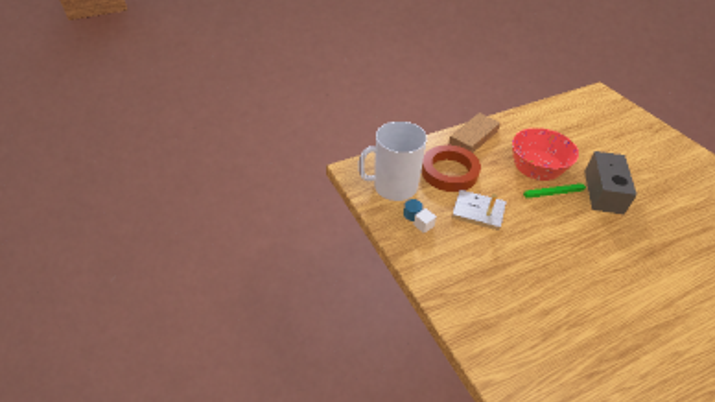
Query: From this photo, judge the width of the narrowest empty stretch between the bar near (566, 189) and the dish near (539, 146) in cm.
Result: 2.2
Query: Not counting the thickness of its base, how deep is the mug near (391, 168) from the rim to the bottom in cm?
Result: 11.3
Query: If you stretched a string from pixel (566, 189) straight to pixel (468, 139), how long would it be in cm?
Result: 20.9
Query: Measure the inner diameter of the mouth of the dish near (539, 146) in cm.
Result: 12.0
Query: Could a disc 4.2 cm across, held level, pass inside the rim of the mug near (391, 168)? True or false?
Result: true
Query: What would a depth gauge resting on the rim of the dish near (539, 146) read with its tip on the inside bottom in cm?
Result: 4.3
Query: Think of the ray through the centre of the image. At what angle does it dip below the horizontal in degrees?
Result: 45
